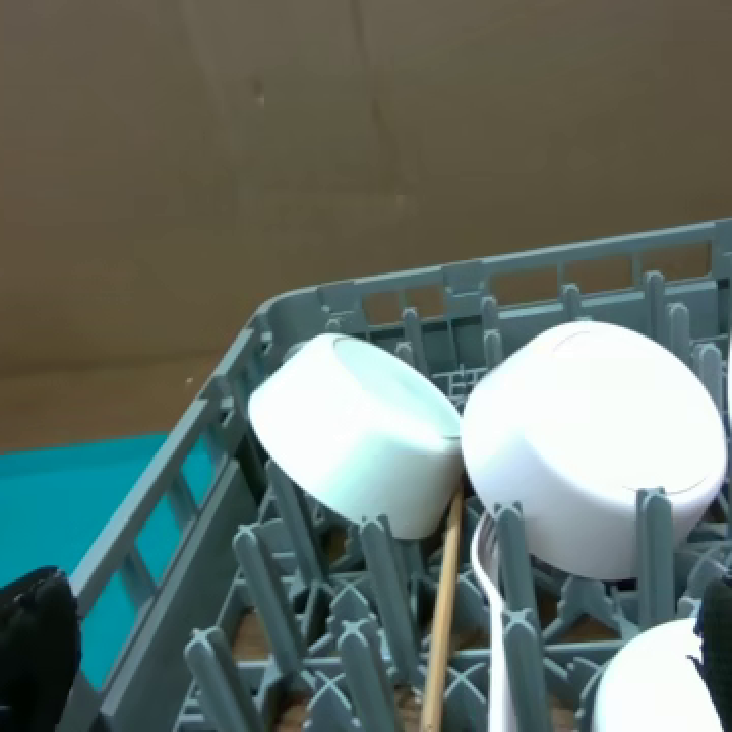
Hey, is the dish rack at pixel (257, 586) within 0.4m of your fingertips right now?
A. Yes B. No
A. Yes
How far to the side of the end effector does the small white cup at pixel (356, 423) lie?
Left by 0.015m.
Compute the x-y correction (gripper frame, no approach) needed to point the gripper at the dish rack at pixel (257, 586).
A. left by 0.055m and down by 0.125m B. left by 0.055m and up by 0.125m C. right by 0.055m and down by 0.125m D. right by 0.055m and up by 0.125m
A. left by 0.055m and down by 0.125m
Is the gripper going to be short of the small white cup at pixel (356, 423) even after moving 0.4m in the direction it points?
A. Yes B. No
B. No
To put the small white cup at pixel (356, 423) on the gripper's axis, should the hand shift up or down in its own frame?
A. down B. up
A. down
